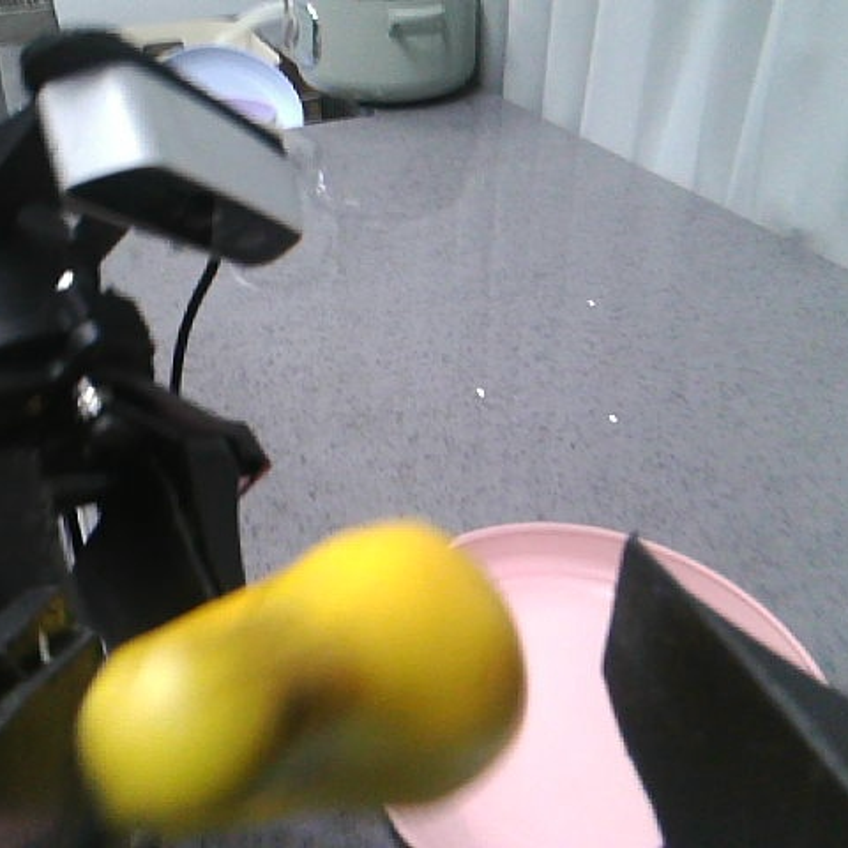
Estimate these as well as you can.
You point straight at the plate located at 562,787 after moving 9cm right and 19cm down.
Right now, the banana located at 354,679 is 3cm from the gripper tips.
The fingertips would come level with the plate located at 562,787 after a forward move of 17cm.
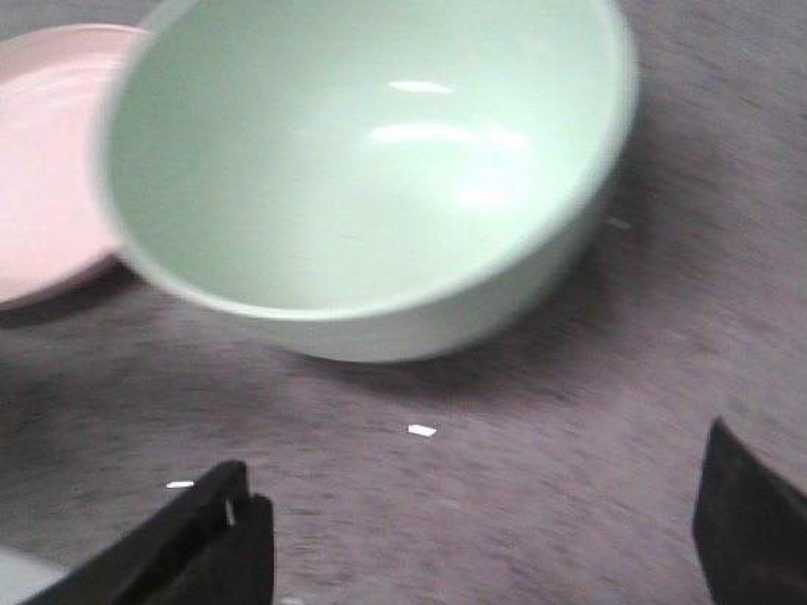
You point straight at the bowl located at 359,166 after moving 6cm left and 1cm up.
Right now, the plate located at 56,71 is 44cm from the gripper tips.
The fingertips would come level with the bowl located at 359,166 after a forward move of 25cm.
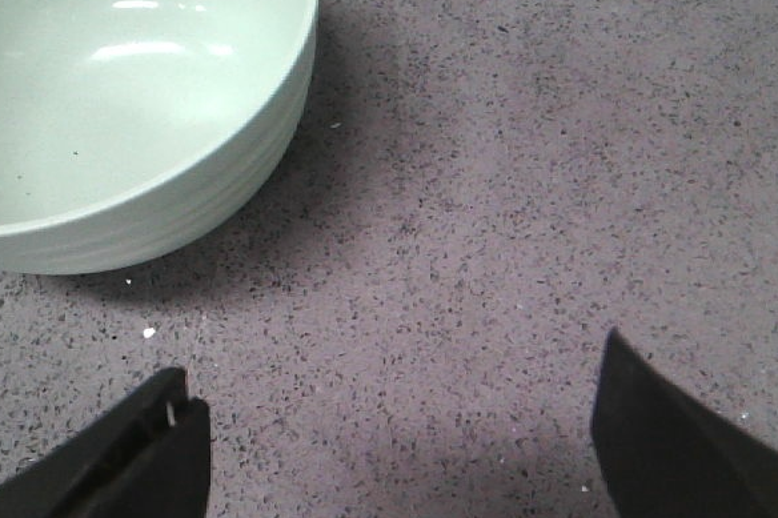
You point straight at the bowl located at 137,59 after moving 13cm left and 4cm up.
The fingertips would come level with the bowl located at 137,59 after a forward move of 24cm.
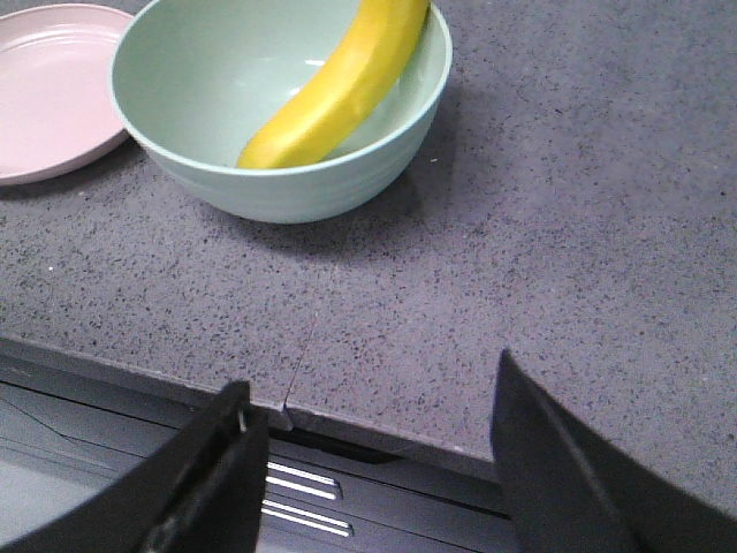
You point straight at the bowl located at 203,72 after moving 12cm left and 6cm up.
The fingertips would come level with the banana located at 362,69 after a forward move of 26cm.
